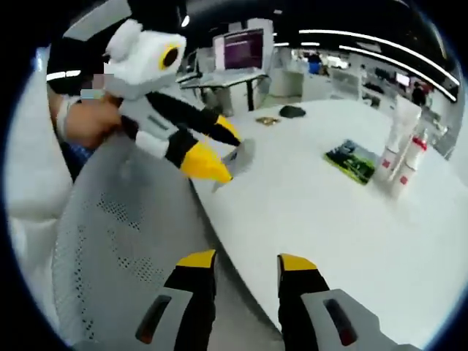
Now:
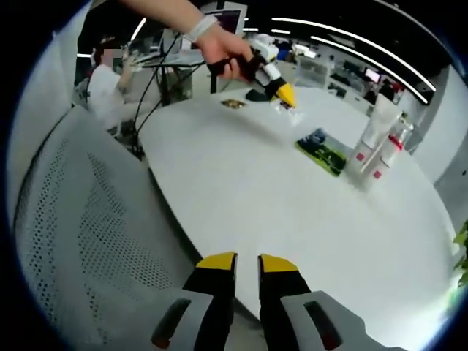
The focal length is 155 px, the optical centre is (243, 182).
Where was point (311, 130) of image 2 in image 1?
[341, 142]
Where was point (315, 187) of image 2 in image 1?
[342, 195]
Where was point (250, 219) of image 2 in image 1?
[276, 222]
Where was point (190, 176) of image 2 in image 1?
[226, 185]
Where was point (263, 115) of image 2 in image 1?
[296, 130]
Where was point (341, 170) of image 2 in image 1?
[369, 179]
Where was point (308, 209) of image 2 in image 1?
[332, 216]
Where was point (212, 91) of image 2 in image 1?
[249, 109]
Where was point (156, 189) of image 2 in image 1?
[196, 195]
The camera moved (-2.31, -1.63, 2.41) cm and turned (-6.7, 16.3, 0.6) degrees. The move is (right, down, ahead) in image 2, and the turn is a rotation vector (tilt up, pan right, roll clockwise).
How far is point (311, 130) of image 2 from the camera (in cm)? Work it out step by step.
In image 1: (341, 142)
Lens distortion: too large to triangulate
Depth ≈ 37.4 cm
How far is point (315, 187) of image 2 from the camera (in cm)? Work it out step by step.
In image 1: (342, 195)
Lens distortion: too large to triangulate
Depth ≈ 24.4 cm
